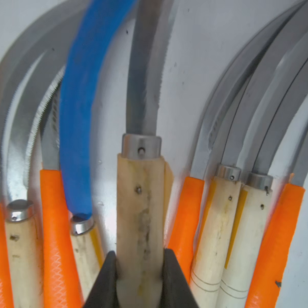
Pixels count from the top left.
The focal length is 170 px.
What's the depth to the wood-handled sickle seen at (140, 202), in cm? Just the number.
6.4
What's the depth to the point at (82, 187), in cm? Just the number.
10.9
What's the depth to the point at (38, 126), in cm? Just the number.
10.3
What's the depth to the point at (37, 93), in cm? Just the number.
9.9
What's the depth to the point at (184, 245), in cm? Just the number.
14.3
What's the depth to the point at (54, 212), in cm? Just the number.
10.8
